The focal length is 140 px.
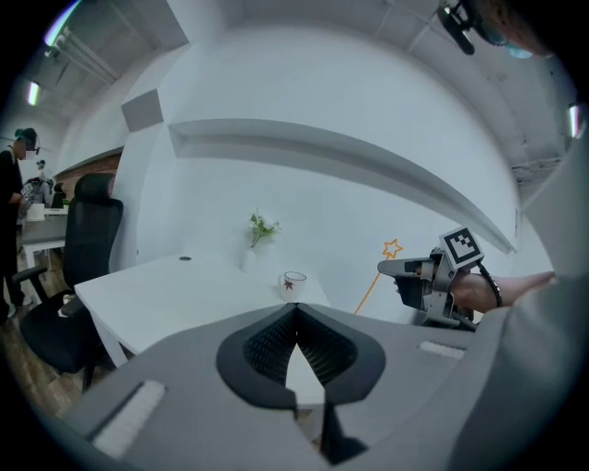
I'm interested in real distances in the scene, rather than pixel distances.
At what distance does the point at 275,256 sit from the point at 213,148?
691 mm

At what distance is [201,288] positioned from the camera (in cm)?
40.3

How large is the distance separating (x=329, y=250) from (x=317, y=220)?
0.172 m

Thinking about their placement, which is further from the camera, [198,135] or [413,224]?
[413,224]

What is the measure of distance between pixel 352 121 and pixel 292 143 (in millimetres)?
322

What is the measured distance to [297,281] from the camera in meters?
0.439

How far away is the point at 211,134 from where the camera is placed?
623 millimetres

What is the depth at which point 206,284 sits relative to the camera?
0.435 m

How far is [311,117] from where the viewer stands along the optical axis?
506 millimetres

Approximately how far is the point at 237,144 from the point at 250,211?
379 millimetres

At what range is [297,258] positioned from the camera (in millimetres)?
708

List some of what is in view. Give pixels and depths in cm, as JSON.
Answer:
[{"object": "cup", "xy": [294, 283], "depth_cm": 43.9}, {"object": "star stick", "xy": [394, 247], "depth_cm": 73.0}]

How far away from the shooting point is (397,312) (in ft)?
2.562

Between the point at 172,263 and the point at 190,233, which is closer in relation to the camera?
the point at 172,263

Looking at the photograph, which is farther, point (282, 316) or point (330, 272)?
point (330, 272)

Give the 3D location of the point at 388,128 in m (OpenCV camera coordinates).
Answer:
(0.475, -0.541, 0.521)

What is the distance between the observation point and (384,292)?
757 mm

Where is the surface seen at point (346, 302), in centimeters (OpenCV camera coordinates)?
(30.3, 39.9, 74.6)
